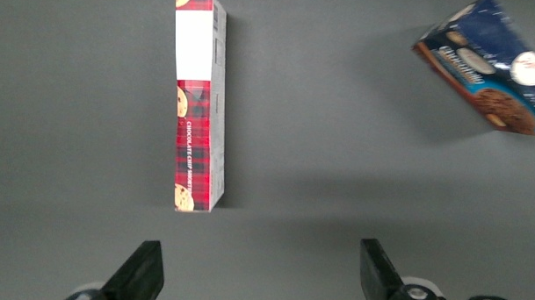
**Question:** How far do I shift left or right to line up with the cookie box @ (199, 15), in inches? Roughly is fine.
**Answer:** Left 3 inches.

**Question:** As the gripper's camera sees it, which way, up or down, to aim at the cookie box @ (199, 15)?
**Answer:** Up.

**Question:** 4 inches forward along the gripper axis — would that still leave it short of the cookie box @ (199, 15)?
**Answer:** Yes.

